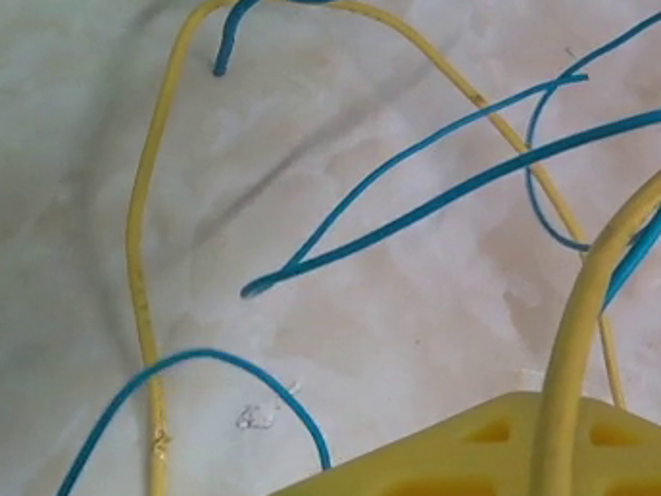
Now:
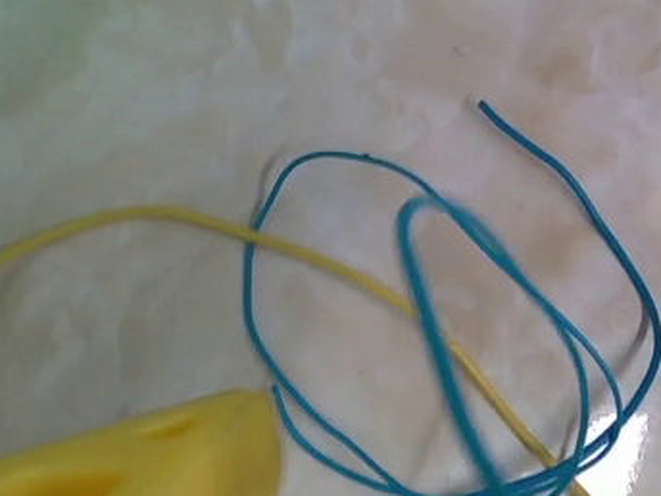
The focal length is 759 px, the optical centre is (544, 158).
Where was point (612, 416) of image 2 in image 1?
hidden
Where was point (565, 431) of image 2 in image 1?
hidden
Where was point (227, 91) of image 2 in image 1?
[348, 29]
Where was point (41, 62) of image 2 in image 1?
out of view
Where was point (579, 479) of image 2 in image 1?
out of view
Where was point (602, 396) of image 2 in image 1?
hidden
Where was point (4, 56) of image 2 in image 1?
out of view
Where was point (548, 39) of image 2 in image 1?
[654, 63]
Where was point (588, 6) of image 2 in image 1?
out of view
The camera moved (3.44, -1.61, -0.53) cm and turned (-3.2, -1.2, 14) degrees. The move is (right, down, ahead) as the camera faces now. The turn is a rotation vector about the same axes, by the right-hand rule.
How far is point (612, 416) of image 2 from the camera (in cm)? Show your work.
Same point in image 1: hidden, so can't triangulate
Depth ≈ 24.0 cm
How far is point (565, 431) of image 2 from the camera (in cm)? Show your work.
Same point in image 1: hidden, so can't triangulate
Depth ≈ 23.2 cm
